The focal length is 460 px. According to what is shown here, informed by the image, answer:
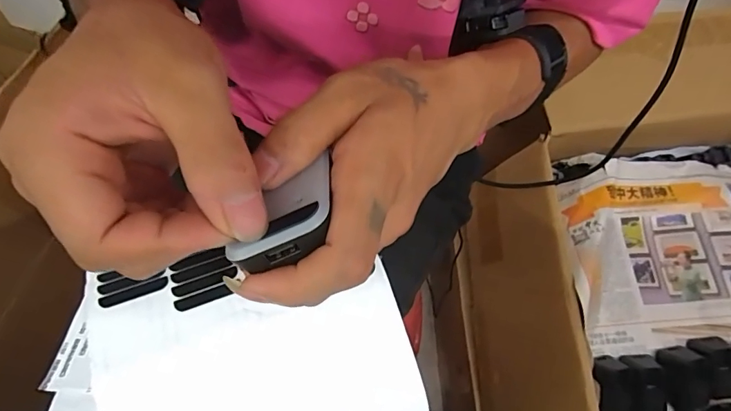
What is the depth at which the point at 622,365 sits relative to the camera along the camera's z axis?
1.740ft

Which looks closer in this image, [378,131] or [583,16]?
[378,131]

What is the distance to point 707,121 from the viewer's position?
0.723 m

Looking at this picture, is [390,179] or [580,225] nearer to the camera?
[390,179]

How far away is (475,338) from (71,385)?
59.5 cm

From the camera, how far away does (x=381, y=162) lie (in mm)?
173

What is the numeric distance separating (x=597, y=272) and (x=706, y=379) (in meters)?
0.166

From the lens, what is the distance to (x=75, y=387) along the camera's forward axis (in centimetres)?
25.1

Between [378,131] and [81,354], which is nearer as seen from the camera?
[378,131]

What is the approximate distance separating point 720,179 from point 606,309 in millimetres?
271

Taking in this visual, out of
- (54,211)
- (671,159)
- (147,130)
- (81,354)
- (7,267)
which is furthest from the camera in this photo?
(671,159)

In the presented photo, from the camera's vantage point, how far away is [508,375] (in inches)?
26.10

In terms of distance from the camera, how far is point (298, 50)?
1.094 feet

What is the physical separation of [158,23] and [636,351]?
0.621 m

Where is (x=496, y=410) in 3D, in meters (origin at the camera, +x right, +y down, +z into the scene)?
(0.187, 0.294, 0.661)

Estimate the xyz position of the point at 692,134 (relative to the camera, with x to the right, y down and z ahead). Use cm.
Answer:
(52.1, -11.4, 72.8)

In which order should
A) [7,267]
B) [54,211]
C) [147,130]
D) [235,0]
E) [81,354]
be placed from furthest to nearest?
[7,267] > [235,0] > [81,354] > [147,130] > [54,211]

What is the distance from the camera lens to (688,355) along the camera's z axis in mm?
555

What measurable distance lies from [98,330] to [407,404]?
0.180m

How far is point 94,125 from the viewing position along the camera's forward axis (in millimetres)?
146

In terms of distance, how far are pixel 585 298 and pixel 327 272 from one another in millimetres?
489

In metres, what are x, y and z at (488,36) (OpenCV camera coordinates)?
(0.081, -0.111, 0.299)

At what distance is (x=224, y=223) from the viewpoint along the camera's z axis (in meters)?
0.155
